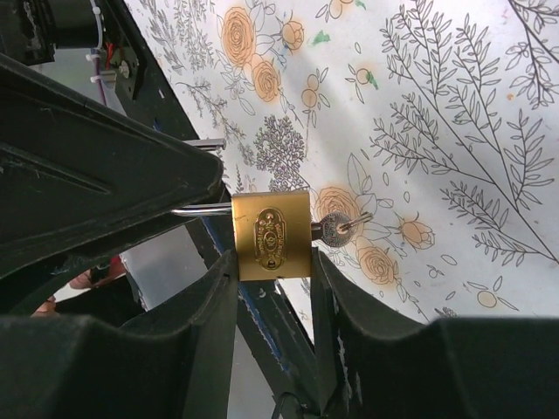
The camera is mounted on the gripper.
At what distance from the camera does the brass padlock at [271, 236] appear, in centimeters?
13.7 cm

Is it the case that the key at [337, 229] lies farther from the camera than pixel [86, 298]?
no

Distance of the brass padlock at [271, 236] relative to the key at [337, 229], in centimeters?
2.9 cm

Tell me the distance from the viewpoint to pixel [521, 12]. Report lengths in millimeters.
127 mm

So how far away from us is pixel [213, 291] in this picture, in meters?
0.097 m

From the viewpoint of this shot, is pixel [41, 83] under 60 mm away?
no

